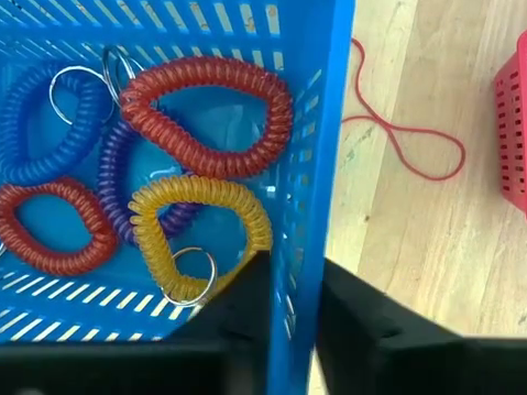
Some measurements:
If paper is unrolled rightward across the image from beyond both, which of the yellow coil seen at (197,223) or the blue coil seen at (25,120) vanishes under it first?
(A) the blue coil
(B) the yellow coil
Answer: A
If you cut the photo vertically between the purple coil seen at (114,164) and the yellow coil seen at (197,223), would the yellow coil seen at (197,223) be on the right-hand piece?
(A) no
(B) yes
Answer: B
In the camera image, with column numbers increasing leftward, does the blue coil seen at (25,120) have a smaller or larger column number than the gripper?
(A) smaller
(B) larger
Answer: B
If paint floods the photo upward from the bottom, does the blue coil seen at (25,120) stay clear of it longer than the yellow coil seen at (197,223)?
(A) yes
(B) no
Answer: A
